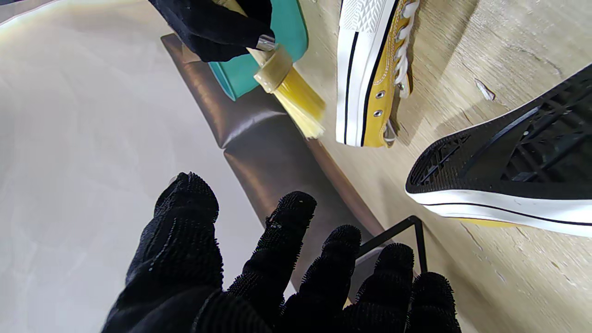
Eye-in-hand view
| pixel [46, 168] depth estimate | 0.62 m. |
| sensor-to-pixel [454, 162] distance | 0.17 m. |
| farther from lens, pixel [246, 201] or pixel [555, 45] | Pixel [246, 201]. |
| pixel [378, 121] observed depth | 0.27 m. |
